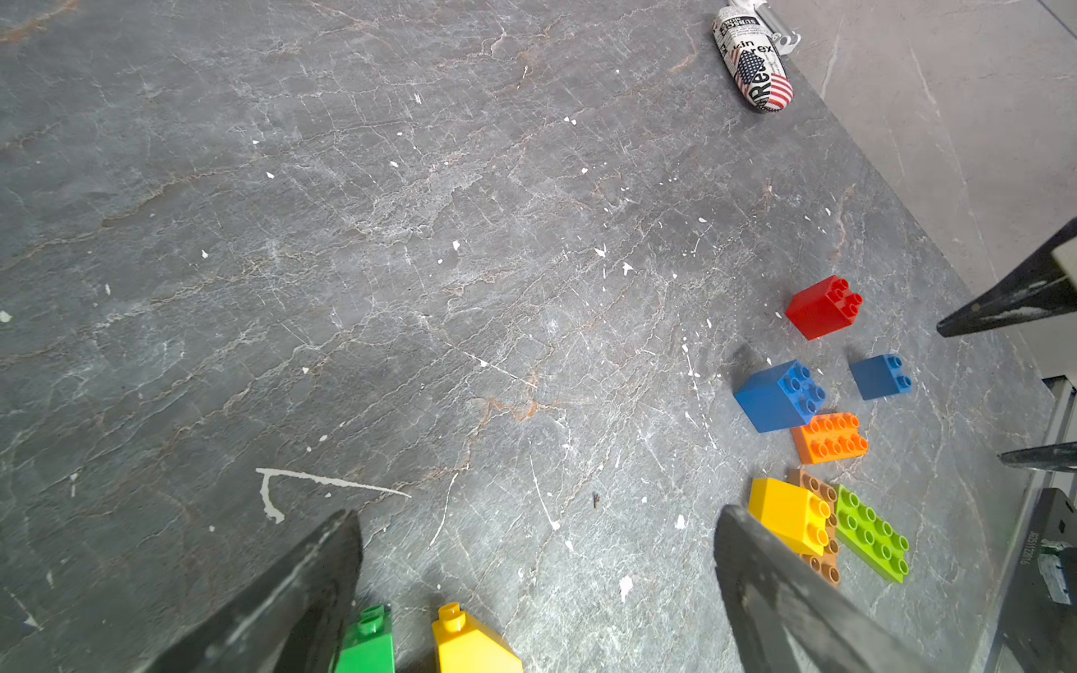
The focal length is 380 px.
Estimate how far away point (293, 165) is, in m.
0.230
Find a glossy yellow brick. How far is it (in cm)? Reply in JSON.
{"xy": [787, 508], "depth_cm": 23.7}
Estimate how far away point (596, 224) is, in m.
0.299
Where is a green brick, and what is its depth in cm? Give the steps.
Pixel: (869, 536)
Opposite edges: (854, 553), (883, 519)
Span in the image = sqrt((883 - 854)^2 + (553 - 519)^2) = 45 px
Physical span ≈ 3.4 cm
Distance = focal length * physical span / span in the image = 380 * 3.4 / 45 = 28.7 cm
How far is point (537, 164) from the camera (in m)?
0.300
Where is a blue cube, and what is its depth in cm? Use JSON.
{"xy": [779, 398], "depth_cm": 25.3}
